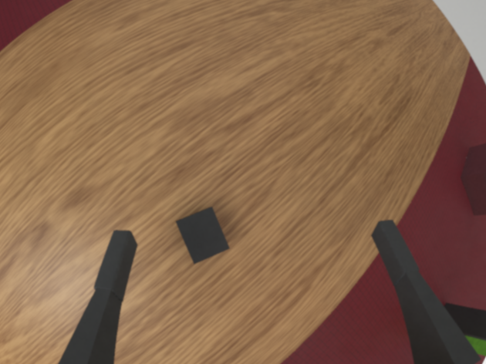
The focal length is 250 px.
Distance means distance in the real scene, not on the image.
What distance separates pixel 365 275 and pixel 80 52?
4.726 ft

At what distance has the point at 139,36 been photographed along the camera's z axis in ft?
0.954

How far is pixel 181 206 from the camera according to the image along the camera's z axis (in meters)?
0.280

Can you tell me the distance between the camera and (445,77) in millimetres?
519

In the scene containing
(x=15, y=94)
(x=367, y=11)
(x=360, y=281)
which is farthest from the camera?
(x=360, y=281)

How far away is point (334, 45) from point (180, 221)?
15.61 inches

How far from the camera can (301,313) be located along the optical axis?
0.302 metres

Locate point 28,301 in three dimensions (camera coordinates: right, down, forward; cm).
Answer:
(-27.5, 15.3, 20.5)

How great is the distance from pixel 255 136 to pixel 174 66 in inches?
5.72

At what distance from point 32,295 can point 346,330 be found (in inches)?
54.18

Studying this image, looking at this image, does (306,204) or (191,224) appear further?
(306,204)

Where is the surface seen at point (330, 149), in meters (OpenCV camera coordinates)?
(0.129, -0.047, 0.347)

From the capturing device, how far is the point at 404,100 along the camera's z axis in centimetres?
42.4

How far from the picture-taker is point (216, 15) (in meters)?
0.329

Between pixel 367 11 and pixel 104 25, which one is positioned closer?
pixel 104 25

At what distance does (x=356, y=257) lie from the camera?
0.337 meters

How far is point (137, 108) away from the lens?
0.279 meters
